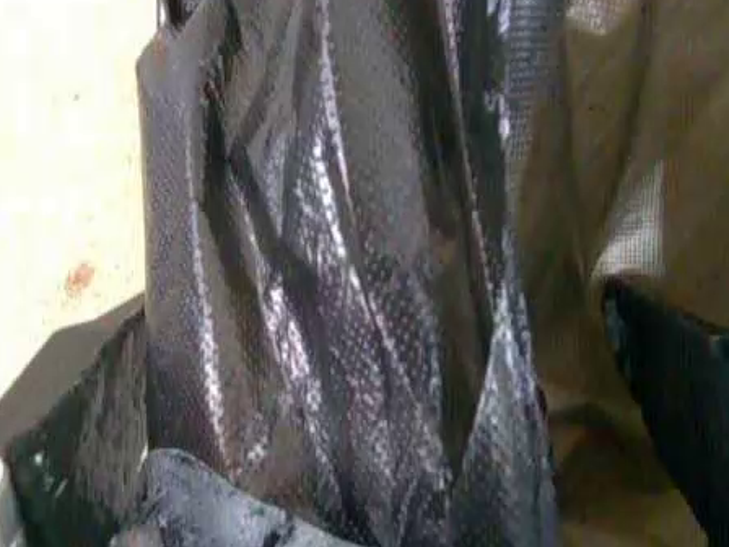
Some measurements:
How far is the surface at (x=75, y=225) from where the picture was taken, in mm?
316
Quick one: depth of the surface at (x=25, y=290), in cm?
30.6
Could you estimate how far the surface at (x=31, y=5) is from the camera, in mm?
325
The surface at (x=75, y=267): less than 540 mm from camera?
Yes.
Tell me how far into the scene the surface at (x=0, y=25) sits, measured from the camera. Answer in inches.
12.6
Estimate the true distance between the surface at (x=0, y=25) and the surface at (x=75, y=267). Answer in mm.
122
